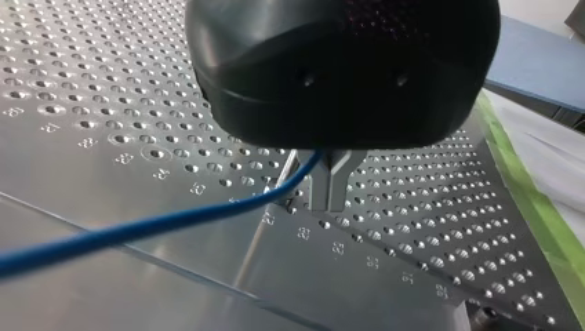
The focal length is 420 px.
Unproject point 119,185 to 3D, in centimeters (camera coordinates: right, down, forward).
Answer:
(-8.4, 0.3, 19.9)

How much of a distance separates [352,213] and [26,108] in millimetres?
188

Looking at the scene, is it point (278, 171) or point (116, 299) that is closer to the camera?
point (116, 299)

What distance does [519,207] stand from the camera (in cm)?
35.9

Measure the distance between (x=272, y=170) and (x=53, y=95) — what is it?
0.132 m

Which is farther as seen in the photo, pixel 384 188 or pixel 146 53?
pixel 146 53

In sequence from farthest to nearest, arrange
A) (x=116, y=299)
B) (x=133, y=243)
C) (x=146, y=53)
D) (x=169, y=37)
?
(x=169, y=37)
(x=146, y=53)
(x=133, y=243)
(x=116, y=299)

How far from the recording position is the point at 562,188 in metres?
0.459

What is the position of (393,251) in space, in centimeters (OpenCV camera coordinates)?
(5.5, 4.2, 23.8)

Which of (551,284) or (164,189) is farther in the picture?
(551,284)

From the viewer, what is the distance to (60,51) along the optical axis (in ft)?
0.925

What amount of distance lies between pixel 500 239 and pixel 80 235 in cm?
26.5

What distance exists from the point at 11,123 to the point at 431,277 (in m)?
0.230

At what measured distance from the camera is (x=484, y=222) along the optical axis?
31.1 cm

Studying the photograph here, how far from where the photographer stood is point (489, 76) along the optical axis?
0.824 meters

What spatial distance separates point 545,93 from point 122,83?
816 mm

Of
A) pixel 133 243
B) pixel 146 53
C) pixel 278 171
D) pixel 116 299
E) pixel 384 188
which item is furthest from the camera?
pixel 146 53

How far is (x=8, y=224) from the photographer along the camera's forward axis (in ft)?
0.519

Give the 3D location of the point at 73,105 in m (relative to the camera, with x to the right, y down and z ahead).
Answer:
(-0.126, -0.041, 0.237)

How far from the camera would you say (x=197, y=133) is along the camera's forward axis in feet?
0.862

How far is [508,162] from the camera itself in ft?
1.479

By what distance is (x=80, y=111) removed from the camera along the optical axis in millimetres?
239
